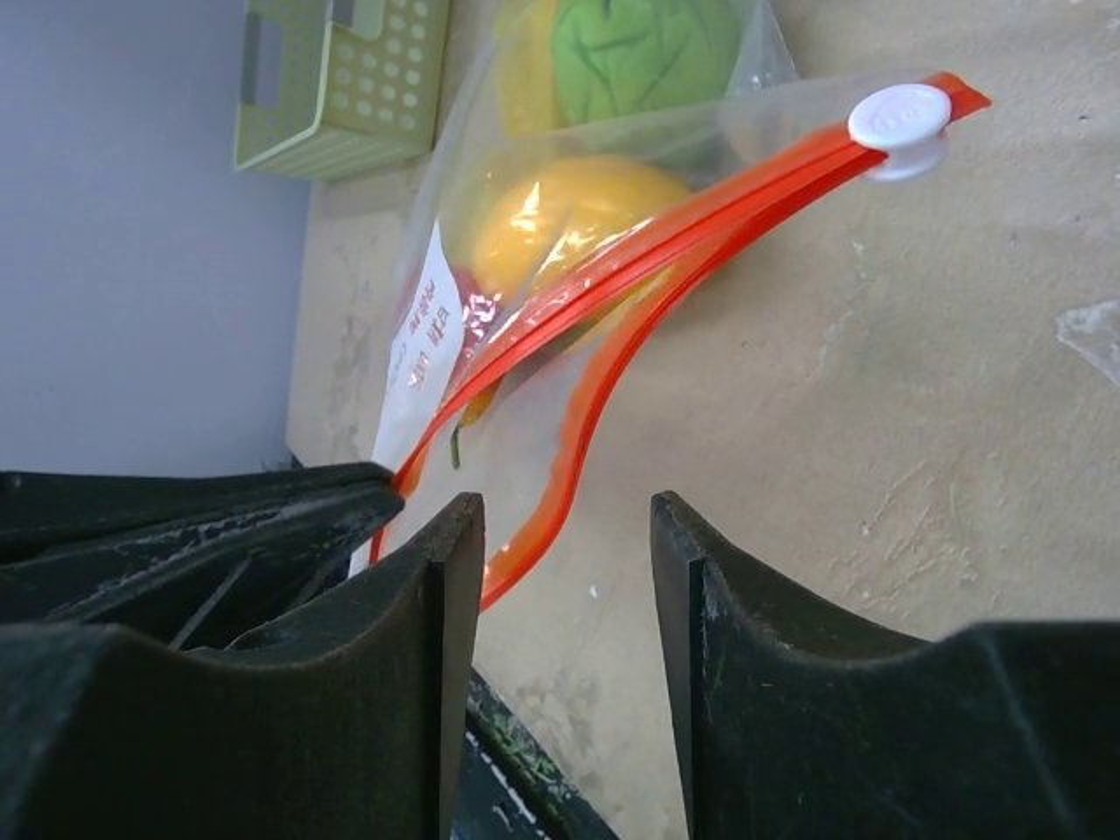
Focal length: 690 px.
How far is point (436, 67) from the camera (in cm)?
47.1
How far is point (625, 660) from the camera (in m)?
0.305
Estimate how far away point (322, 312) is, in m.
0.689
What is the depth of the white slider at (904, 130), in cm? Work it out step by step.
Real size ≈ 1.5 cm
Endpoints: (890, 88), (918, 173)
Size in the image = √((918 - 890)² + (173 - 88)²) = 89 px
Depth = focal length × real size / size in the image = 690 × 1.5 / 89 = 11.6 cm
